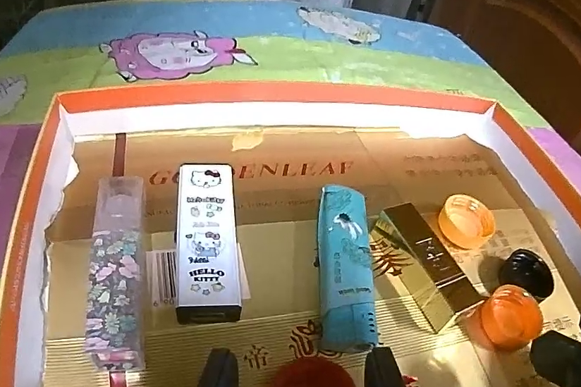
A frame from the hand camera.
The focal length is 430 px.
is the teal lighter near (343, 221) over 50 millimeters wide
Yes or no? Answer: no
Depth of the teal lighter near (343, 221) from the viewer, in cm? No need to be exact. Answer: ~19 centimeters
